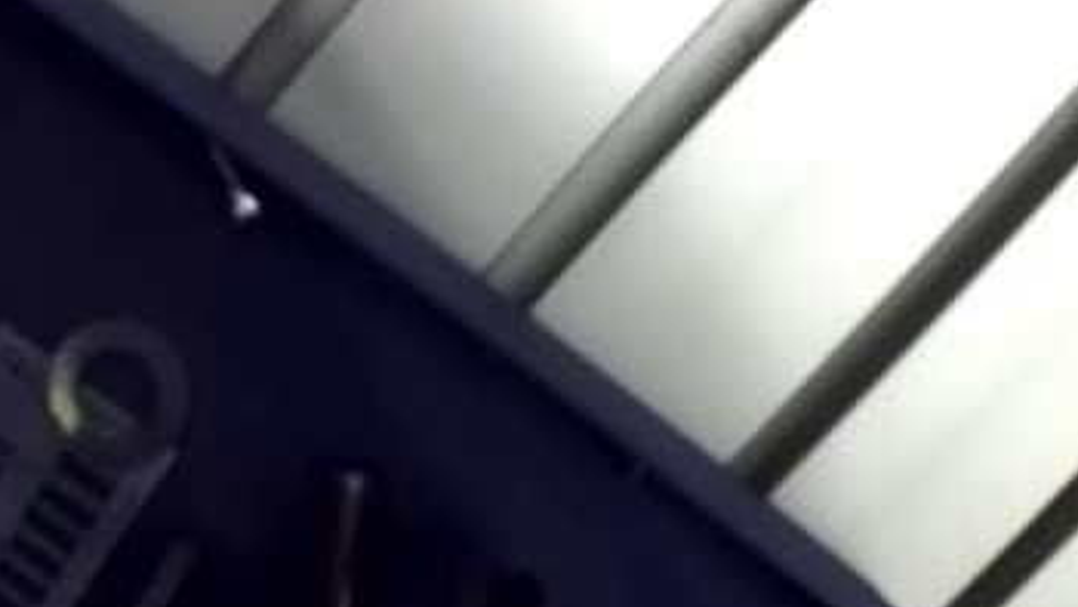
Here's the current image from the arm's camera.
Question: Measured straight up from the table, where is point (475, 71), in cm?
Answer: 0.0

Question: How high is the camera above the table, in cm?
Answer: 17.4

